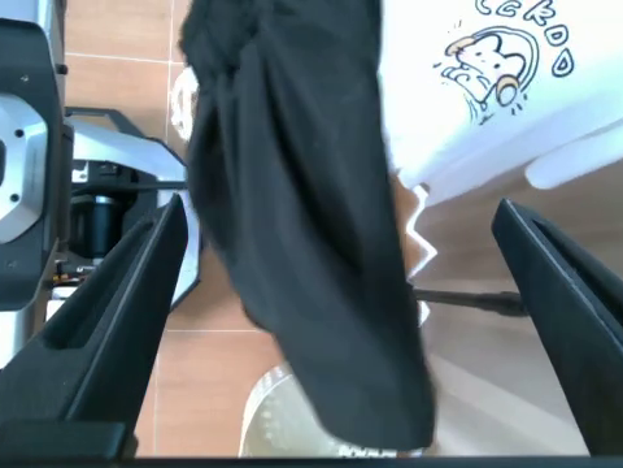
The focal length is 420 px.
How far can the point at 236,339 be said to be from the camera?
1264 millimetres

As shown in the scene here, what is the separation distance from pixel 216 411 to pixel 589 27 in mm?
1236

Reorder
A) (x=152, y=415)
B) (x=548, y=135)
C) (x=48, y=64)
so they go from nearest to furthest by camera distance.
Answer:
(x=48, y=64), (x=548, y=135), (x=152, y=415)

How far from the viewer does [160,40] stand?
1.299 metres

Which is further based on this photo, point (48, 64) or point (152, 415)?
point (152, 415)

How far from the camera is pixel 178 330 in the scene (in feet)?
4.042

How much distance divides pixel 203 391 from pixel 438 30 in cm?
111.0

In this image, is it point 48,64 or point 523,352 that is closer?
point 48,64

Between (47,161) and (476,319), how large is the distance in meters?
0.968

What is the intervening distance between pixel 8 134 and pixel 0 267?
0.124 meters

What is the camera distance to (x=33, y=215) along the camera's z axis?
389mm

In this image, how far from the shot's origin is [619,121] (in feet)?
1.615

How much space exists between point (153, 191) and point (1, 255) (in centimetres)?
64.9

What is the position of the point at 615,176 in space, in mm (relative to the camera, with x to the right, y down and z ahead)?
(454, -86, 618)

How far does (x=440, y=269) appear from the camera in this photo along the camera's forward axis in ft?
3.864

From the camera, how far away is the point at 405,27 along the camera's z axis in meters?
0.665

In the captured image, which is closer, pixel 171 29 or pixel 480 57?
pixel 480 57

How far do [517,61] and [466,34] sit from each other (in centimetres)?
8.2

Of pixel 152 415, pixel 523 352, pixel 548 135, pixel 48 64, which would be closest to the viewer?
pixel 48 64

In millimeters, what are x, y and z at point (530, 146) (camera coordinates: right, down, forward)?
(332, -133, 633)

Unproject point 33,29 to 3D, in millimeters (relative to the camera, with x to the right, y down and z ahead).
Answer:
(-270, -199, 399)

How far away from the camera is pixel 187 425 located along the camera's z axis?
1.223 meters

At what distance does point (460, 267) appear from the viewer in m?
1.073
